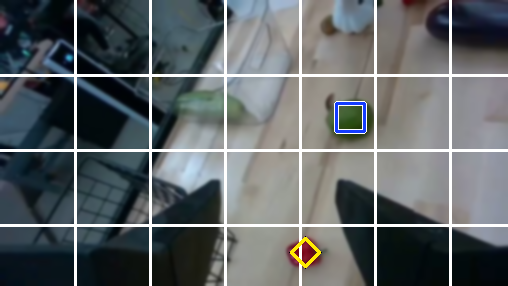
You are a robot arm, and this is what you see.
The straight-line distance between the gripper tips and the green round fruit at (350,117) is 0.209 metres.
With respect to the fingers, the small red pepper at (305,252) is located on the right.
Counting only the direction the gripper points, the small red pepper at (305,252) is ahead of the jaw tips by 0.115 metres.
